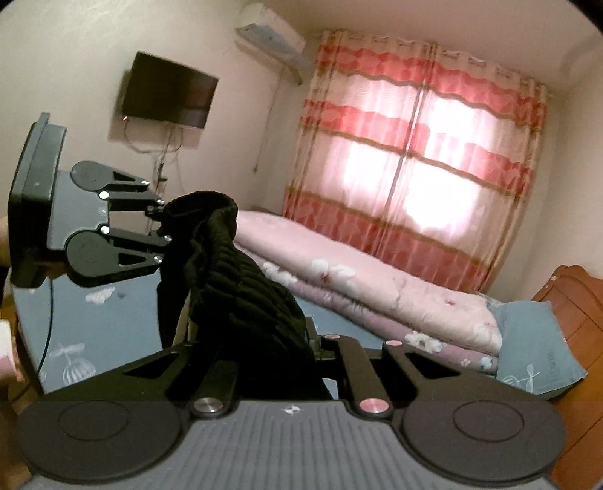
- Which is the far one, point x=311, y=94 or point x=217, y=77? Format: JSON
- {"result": "point x=311, y=94"}
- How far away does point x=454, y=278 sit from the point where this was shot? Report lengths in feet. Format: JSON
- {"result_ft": 7.3}
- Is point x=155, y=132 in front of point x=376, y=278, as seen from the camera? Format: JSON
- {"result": false}
